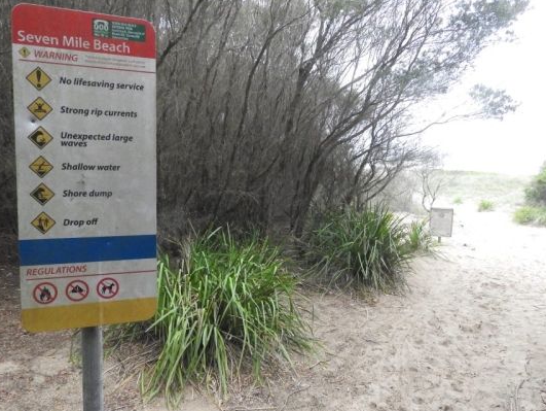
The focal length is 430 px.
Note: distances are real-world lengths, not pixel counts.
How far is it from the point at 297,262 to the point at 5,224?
4.05 m

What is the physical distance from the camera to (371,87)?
23.6 ft

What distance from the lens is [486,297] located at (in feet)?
22.6

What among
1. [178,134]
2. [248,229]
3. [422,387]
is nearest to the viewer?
[422,387]

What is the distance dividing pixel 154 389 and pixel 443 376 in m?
2.71

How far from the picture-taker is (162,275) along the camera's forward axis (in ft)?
14.3

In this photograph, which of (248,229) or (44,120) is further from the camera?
(248,229)

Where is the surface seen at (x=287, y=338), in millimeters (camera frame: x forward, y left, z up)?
(4423, -147, -1357)

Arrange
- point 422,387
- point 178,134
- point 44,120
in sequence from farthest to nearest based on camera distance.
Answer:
1. point 178,134
2. point 422,387
3. point 44,120

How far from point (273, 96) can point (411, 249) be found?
4.26 m

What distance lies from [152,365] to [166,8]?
408 cm

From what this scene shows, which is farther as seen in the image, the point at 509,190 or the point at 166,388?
the point at 509,190

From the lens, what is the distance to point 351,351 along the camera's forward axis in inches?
181

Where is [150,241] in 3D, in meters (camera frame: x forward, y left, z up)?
(1.64, 0.46, -0.14)

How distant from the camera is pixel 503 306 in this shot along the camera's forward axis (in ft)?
21.1

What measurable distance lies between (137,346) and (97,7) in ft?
11.7

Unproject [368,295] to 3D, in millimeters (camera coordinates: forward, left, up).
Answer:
(6382, -1406, -1317)

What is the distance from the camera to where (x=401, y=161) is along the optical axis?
9759 millimetres

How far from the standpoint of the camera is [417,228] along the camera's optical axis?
9.45 metres

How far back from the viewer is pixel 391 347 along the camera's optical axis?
480 centimetres

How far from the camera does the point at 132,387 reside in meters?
3.42

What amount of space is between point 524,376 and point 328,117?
511cm

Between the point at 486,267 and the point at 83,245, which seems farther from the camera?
the point at 486,267
